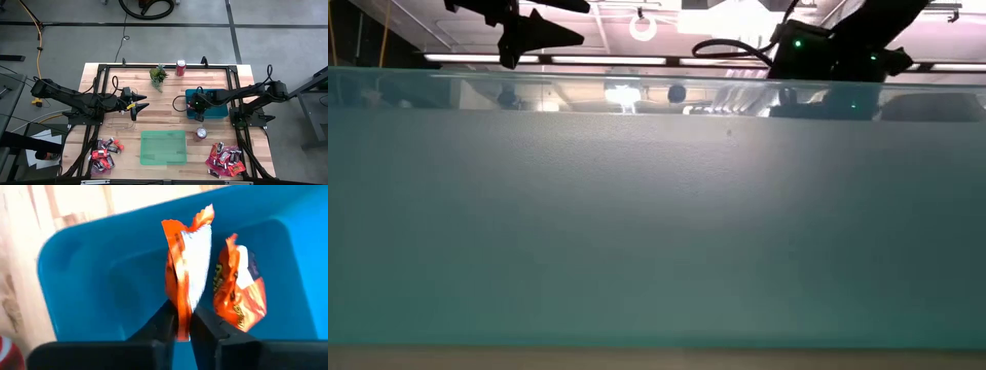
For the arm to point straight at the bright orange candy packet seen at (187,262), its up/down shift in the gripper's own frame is 3.5 cm up.
